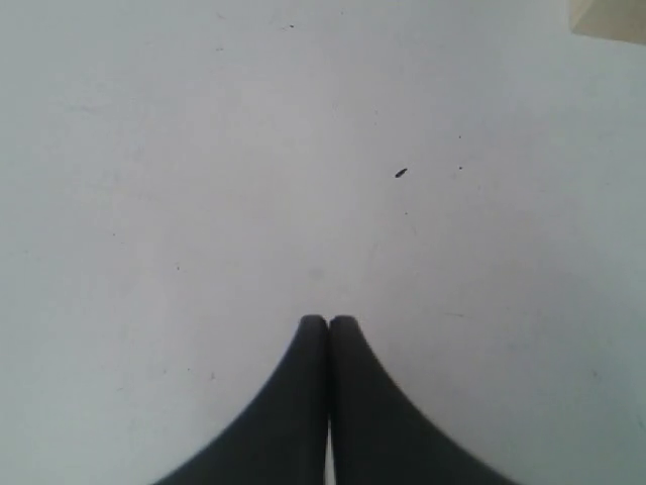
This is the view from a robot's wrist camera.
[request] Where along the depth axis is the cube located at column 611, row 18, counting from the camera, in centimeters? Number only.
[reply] 23.2
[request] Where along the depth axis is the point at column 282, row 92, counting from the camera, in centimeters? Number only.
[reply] 24.2
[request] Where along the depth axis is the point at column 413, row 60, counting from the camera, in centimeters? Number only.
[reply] 25.3
